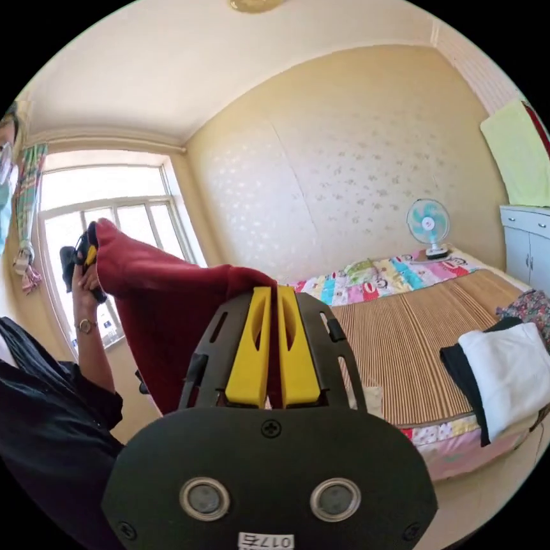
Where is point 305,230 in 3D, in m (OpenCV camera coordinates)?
(0.312, -0.460, 1.813)

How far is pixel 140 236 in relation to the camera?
65.99 inches

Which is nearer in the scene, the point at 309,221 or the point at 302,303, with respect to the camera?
the point at 302,303

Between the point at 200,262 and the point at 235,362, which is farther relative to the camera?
the point at 200,262

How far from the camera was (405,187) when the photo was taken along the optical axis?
129.1 centimetres

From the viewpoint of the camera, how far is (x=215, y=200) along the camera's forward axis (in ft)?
7.048

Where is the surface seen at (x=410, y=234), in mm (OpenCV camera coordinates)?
(1262, -403, 1383)

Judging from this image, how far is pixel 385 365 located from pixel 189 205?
248.8 cm

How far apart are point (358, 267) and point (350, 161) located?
100.5cm

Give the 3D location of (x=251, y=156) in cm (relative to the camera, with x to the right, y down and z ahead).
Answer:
(-26.4, -135.1, 178.6)

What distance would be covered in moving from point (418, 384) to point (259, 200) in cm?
202.1

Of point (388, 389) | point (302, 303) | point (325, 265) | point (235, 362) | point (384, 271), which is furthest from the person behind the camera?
point (325, 265)

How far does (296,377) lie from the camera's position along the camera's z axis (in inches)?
2.44

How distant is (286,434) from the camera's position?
0.039 m

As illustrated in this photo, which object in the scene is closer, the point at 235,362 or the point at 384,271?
the point at 235,362

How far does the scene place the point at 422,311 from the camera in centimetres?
66.7

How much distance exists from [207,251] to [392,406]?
230.8 centimetres

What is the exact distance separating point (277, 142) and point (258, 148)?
0.229m

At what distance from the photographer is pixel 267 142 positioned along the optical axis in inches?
65.63

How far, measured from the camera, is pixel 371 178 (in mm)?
1405

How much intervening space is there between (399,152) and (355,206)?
27.99 inches

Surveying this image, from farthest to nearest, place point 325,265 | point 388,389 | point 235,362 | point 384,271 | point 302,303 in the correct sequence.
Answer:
point 325,265, point 384,271, point 388,389, point 302,303, point 235,362

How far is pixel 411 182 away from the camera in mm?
1250
